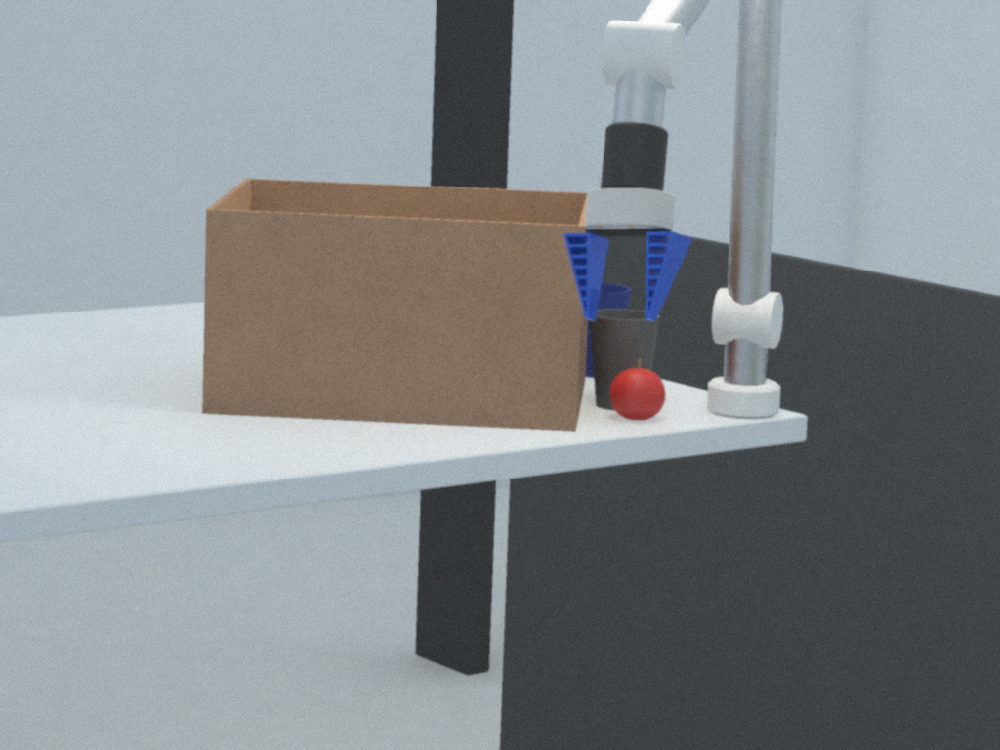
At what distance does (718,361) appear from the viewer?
13.197 feet

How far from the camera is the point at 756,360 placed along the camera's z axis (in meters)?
3.348

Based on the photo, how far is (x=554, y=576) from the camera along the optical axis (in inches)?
170.77

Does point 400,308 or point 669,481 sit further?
point 669,481

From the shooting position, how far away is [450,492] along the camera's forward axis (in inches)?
221.57

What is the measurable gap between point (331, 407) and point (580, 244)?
49.7 cm

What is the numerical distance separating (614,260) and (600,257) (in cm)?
131.3

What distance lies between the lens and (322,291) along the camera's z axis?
3231mm

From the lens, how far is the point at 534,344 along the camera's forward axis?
3227 millimetres

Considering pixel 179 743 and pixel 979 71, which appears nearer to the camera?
pixel 179 743

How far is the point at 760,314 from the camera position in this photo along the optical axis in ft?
10.915

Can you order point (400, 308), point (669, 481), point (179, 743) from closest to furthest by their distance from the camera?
point (400, 308), point (669, 481), point (179, 743)

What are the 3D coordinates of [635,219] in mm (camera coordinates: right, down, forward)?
(125, -143, 2810)

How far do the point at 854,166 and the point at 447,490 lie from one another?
90.76 inches

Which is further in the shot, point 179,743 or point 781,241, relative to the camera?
point 781,241

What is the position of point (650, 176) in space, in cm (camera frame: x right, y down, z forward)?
(14.0, -18.4, 282.6)

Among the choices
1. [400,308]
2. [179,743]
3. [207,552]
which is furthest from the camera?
[207,552]

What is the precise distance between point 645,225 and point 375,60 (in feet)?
13.643

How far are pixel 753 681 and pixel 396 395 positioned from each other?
96.8 centimetres

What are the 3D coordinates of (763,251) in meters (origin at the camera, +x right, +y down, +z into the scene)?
(0.287, -0.135, 3.325)

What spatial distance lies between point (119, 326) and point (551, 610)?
2.855 ft

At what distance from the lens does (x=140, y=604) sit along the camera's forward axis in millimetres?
6057

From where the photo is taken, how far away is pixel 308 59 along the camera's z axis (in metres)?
6.828
